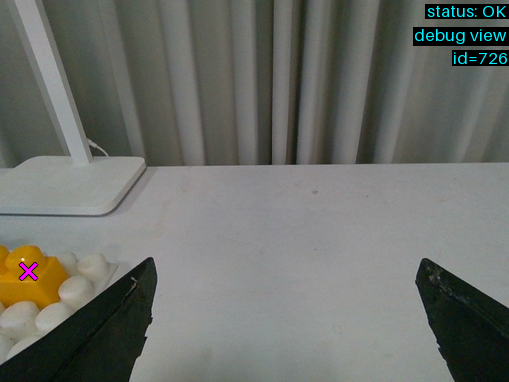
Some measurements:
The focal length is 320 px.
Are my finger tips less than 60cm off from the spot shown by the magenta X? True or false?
true
